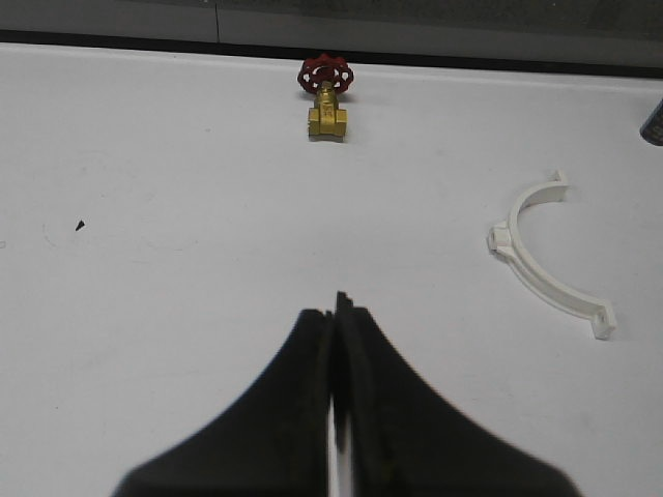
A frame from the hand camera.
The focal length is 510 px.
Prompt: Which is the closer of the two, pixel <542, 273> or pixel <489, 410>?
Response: pixel <489, 410>

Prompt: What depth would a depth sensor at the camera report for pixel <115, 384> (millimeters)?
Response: 310

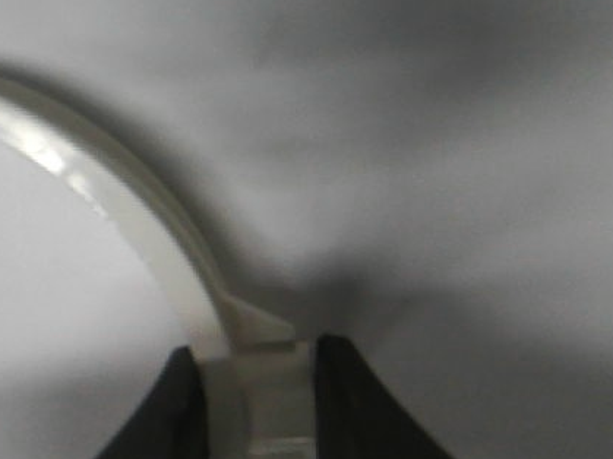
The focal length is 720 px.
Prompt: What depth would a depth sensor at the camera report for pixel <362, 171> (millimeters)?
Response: 127

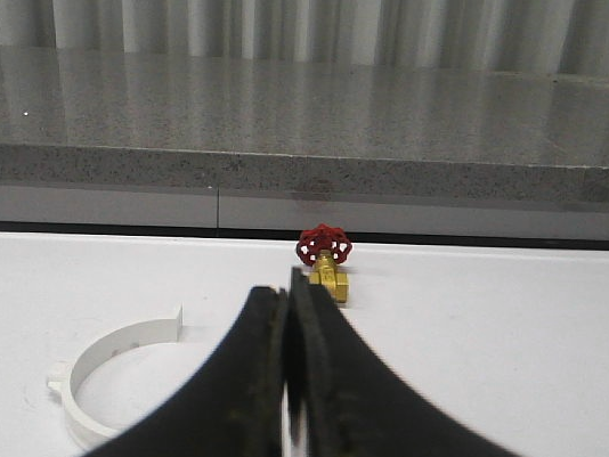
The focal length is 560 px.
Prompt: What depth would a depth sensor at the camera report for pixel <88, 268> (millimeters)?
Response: 525

